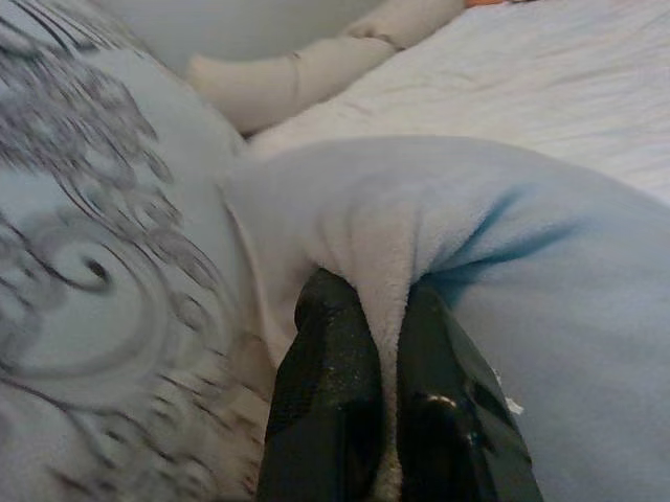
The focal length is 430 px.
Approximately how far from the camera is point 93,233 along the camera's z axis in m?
0.143

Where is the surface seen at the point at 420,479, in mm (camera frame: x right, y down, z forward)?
(12, 33, 62)

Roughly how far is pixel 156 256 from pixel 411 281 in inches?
4.50

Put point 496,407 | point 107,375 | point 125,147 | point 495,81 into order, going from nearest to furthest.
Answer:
point 496,407 < point 107,375 < point 125,147 < point 495,81

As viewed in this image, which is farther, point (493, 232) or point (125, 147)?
point (125, 147)

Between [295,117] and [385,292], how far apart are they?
87.8 centimetres

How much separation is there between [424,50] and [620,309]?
3.011ft

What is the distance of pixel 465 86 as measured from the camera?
27.88 inches

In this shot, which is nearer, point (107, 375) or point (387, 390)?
point (387, 390)

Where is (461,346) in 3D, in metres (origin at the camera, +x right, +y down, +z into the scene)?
(0.019, 0.015, 0.066)

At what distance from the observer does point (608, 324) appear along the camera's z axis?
9.2 cm

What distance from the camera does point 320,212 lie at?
0.353ft

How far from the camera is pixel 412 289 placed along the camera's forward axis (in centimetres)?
7.5

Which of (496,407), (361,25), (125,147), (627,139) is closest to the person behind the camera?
(496,407)

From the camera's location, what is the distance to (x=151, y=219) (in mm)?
168

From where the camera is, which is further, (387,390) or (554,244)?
(554,244)

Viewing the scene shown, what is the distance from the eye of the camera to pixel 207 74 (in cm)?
86.1

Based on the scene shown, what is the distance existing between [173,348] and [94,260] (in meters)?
0.038

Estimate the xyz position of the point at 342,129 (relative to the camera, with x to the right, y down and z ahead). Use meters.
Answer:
(0.006, -0.225, 0.782)

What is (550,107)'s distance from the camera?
1.763 feet

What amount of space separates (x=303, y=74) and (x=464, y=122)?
448 millimetres

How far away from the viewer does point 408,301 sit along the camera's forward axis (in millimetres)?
72

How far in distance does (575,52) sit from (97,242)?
27.98 inches
